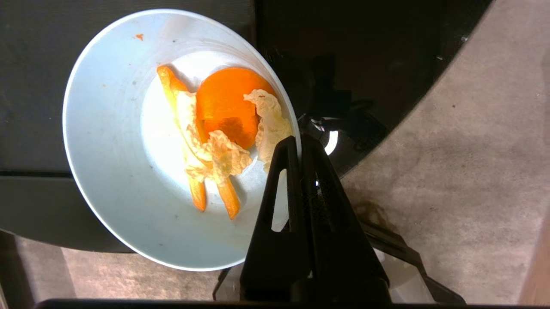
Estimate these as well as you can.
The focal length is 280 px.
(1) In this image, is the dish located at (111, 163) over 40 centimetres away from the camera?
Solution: no
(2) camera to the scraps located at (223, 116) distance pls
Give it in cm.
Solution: 15.4
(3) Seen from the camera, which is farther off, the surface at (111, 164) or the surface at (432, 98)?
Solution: surface at (432, 98)
